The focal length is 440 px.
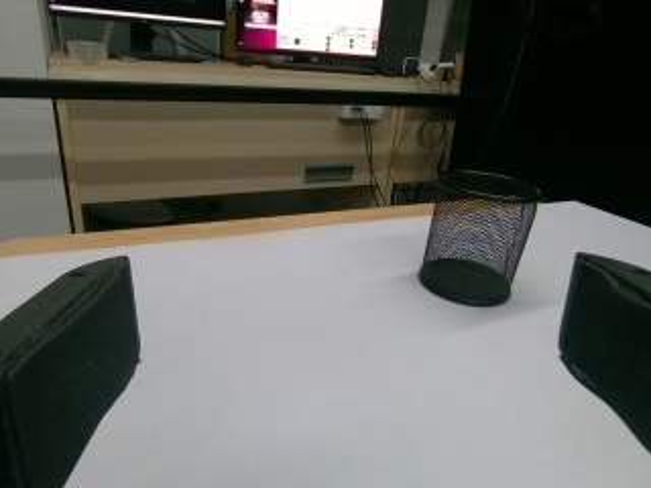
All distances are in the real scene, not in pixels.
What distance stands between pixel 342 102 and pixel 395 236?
33.27 inches

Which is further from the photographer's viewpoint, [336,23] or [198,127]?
[336,23]

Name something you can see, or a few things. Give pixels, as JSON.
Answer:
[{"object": "mesh cup", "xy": [479, 238]}]

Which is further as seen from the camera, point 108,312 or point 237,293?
point 237,293

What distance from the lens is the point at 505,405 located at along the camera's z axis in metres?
0.271

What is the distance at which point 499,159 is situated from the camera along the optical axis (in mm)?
1503

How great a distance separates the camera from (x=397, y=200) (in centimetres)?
191.8

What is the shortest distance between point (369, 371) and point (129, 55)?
1453 mm

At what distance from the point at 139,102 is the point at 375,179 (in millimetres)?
934

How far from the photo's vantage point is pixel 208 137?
142.8 cm

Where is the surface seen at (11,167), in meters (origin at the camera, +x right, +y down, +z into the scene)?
(-0.873, -0.212, 1.173)

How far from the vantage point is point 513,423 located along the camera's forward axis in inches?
10.15

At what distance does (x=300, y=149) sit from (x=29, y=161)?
2.801 feet

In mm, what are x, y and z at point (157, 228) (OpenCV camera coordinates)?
(-199, -18, 512)

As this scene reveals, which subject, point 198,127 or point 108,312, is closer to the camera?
point 108,312

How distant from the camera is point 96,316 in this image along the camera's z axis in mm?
73

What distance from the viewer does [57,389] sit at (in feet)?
0.204

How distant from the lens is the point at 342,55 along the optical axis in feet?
6.075
